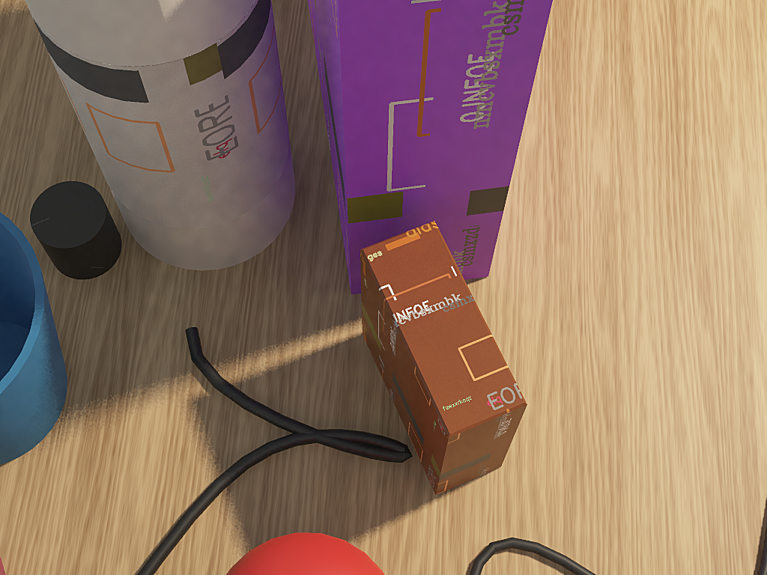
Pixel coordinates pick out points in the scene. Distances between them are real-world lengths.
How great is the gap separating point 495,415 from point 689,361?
0.132m

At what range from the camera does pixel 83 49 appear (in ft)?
1.099

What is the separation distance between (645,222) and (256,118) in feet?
0.607

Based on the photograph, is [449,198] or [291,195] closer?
[449,198]

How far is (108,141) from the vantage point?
0.389 meters

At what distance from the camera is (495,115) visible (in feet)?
1.168

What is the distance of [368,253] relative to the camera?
38.8 cm

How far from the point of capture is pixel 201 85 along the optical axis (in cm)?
35.6

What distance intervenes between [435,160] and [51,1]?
0.432ft

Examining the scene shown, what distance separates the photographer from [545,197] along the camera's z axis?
1.613 feet

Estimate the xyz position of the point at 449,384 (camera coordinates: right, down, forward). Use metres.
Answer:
(0.022, 0.032, 0.370)

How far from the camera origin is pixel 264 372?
459 millimetres

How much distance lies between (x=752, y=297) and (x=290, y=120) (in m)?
0.214

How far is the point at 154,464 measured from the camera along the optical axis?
1.454 feet

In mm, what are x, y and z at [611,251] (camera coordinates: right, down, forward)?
(97, -16, 482)

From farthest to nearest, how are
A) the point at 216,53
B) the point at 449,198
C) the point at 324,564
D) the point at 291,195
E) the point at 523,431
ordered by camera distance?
the point at 291,195
the point at 523,431
the point at 449,198
the point at 324,564
the point at 216,53

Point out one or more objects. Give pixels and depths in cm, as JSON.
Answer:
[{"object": "box", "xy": [437, 357], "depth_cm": 37.4}]
